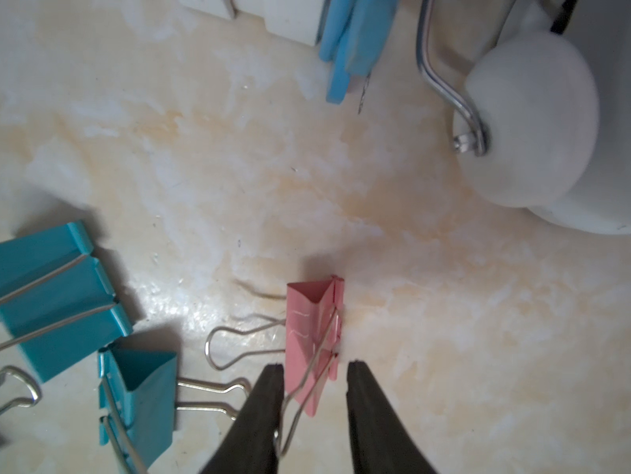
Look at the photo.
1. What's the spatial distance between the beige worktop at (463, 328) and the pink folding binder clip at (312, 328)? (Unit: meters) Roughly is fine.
0.09
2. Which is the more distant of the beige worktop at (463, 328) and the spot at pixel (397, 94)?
beige worktop at (463, 328)
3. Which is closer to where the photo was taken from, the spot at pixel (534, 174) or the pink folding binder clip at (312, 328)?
spot at pixel (534, 174)
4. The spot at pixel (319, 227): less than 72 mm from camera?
No
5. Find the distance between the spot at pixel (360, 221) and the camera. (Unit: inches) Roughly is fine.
5
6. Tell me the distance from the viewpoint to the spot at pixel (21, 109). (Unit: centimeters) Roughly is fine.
10
